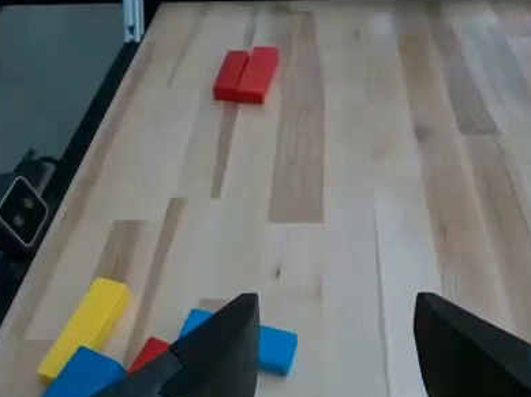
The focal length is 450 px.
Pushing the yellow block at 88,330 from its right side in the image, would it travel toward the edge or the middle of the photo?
the edge

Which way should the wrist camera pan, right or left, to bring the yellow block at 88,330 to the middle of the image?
left

